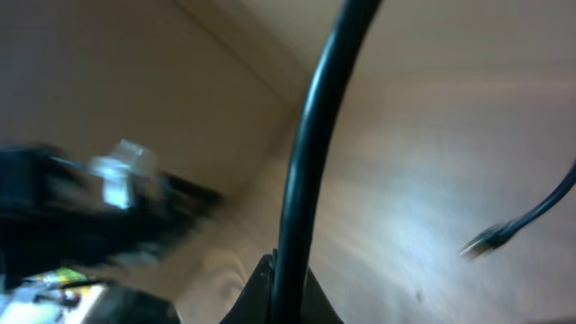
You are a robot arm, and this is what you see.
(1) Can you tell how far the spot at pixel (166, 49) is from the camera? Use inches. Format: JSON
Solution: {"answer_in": 27.1}
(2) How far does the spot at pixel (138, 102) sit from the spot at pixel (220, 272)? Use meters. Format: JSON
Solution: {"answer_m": 0.462}
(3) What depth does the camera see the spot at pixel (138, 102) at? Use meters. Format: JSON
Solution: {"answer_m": 0.671}
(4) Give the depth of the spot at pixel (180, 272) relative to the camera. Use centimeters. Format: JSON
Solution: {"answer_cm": 81.6}
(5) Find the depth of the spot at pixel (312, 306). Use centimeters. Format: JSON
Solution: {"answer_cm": 6.1}
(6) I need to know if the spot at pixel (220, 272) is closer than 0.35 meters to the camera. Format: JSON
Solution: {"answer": false}
